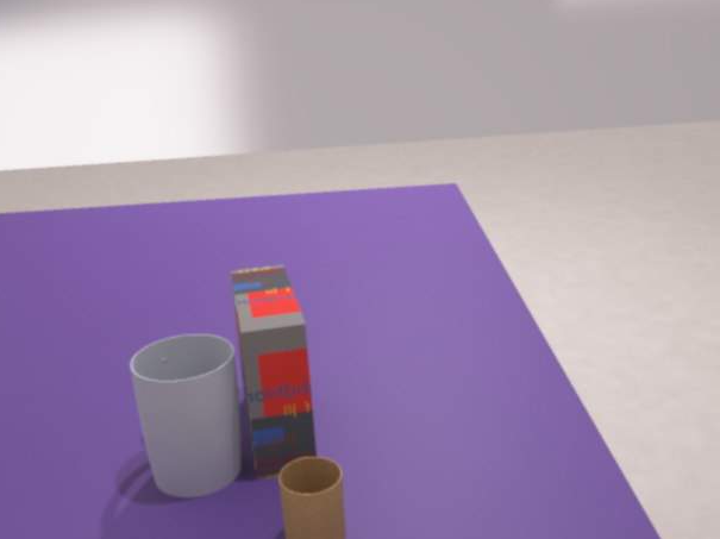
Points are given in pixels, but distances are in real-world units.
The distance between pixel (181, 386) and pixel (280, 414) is 96 millimetres.
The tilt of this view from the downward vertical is 69°.
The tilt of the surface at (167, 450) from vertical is 3°.
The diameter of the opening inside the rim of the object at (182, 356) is 90 millimetres.
